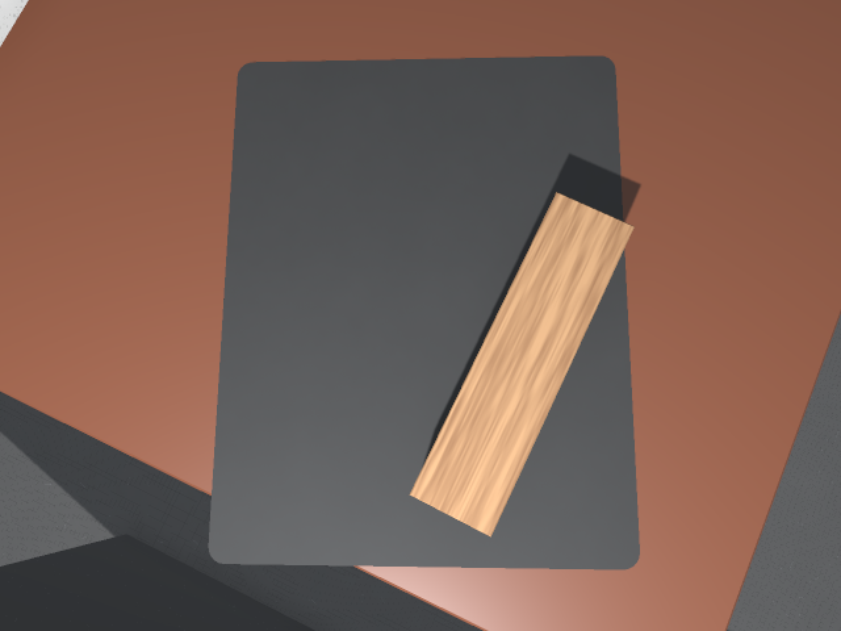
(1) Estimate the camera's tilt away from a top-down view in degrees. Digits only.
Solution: 11
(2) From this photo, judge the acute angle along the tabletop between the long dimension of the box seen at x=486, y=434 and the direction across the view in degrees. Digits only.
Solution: 64
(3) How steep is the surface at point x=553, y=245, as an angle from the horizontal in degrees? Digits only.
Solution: 0
